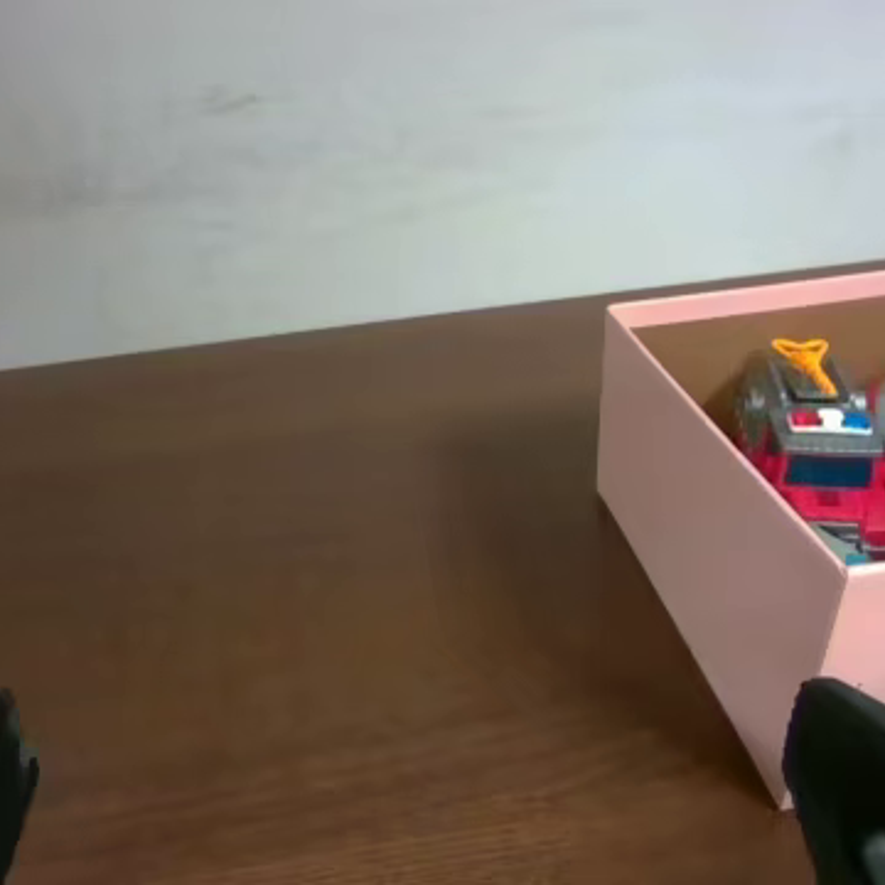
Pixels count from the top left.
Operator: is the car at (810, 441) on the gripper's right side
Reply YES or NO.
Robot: YES
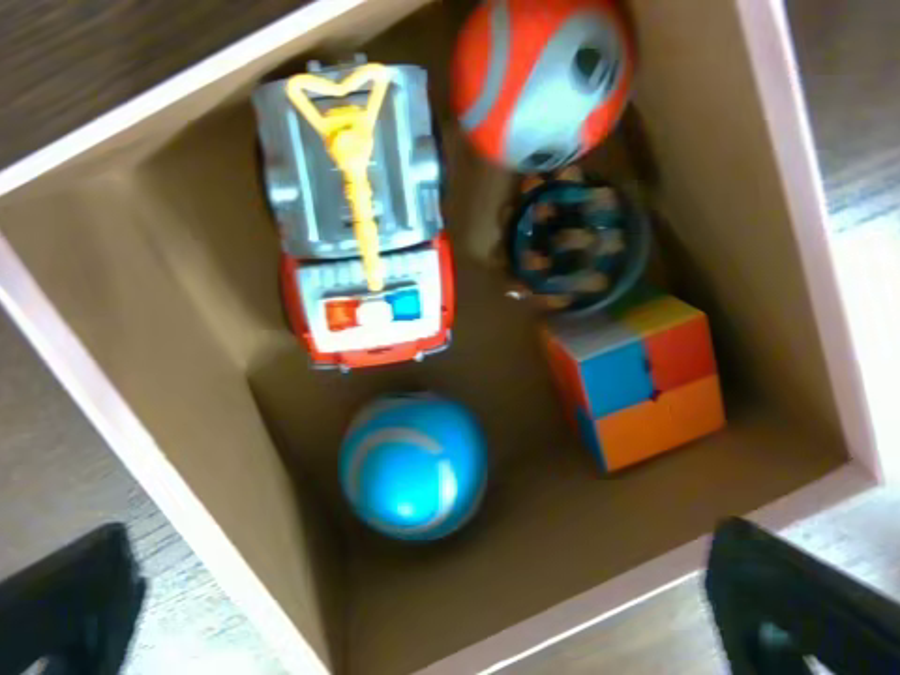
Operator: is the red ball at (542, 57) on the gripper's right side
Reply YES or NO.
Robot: YES
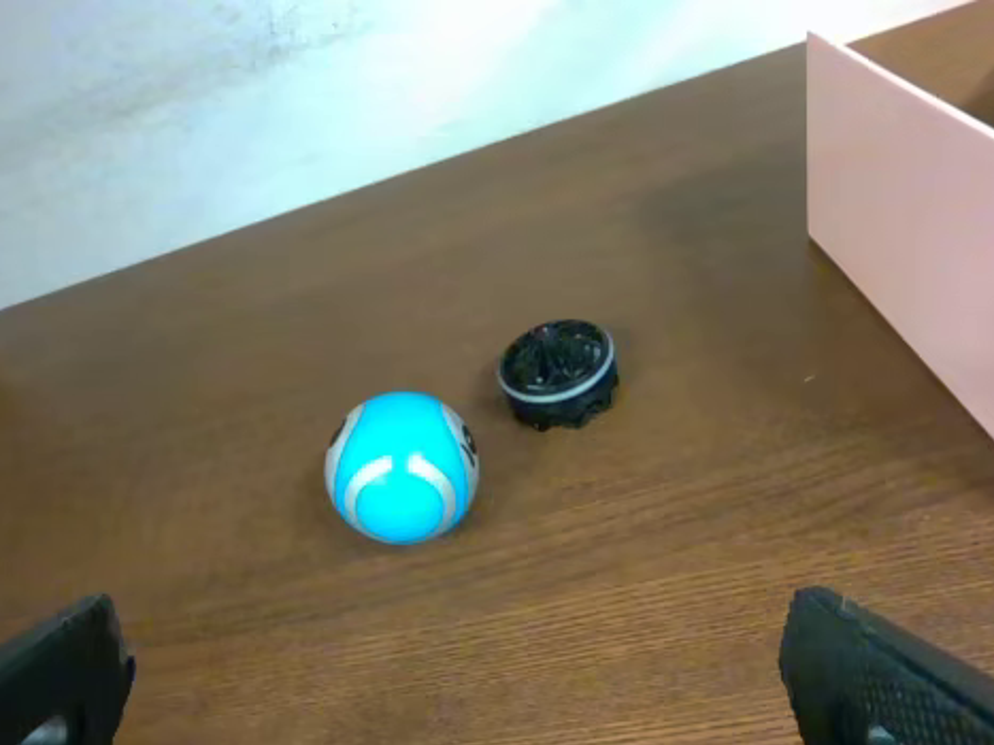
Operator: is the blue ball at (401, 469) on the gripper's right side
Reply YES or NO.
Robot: NO
